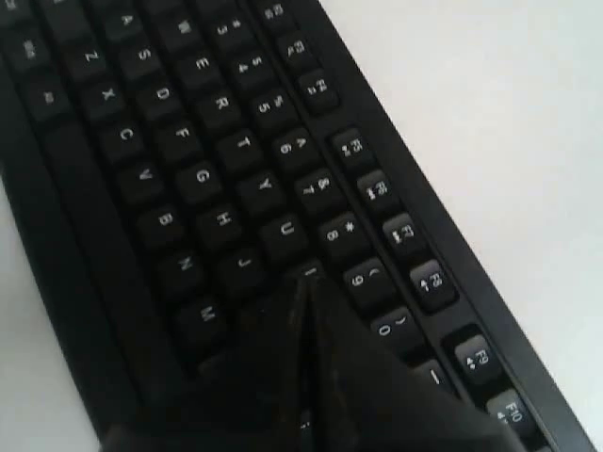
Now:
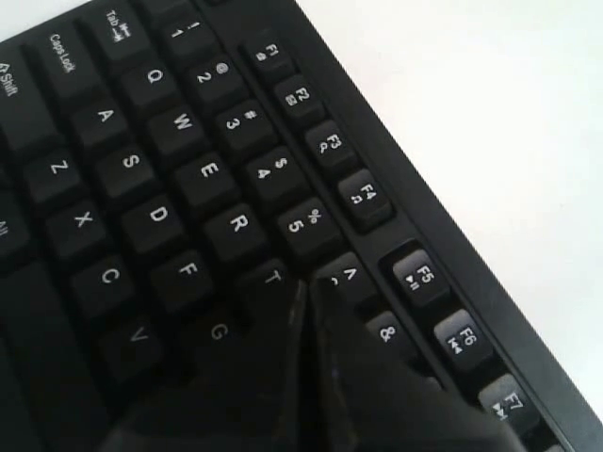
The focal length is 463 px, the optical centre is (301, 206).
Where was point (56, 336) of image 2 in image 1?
[87, 172]
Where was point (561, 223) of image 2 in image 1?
[476, 121]
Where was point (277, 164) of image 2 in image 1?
[253, 59]
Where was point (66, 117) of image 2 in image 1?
[96, 17]
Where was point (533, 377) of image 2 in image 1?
[426, 218]
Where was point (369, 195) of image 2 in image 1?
[321, 86]
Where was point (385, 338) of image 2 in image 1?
[321, 186]
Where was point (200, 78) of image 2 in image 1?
out of view
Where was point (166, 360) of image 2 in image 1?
[164, 192]
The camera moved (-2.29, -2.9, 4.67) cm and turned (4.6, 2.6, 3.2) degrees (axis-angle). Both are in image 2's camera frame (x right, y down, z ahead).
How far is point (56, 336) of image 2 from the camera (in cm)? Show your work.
Match in image 1: (87, 172)
Lens distortion: small
With the camera's turn undone = (87, 172) rotated by (-4.6, -2.6, -3.2) degrees = (61, 222)
Parallax in y = 222 - 336 = -114 px
Pixels from centre = 222 - 206 = 16 px
Depth = (focal length * move down - pixels from centre * move ahead) / parallax = (463 * (-2.9) - 16 * 4.67) / (-114) = (-1342.7 - 74.72) / (-114) = -1417.42 / (-114) = 12.4 cm
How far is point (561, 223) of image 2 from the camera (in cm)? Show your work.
Match in image 1: (476, 121)
Lens distortion: small
With the camera's turn undone = (476, 121) rotated by (-4.6, -2.6, -3.2) degrees = (447, 151)
Parallax in x = 447 - 561 = -114 px
Pixels from centre = 447 - 301 = 146 px
Depth = (focal length * move right - pixels from centre * move ahead) / parallax = (463 * (-2.29) - 146 * 4.67) / (-114) = (-1060.27 - 681.82) / (-114) = -1742.09 / (-114) = 15.3 cm
